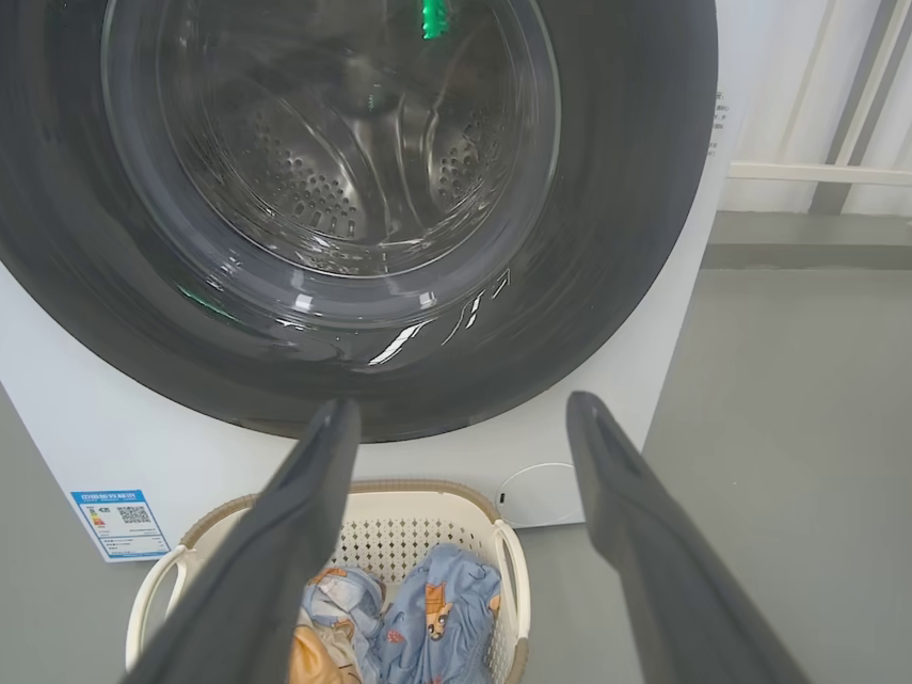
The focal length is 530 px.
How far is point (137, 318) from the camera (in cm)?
33.8
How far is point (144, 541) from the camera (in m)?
0.480
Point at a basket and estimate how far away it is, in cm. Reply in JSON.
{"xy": [409, 517], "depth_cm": 44.7}
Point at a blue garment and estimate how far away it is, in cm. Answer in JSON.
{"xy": [437, 623], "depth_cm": 38.4}
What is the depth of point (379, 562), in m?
0.463
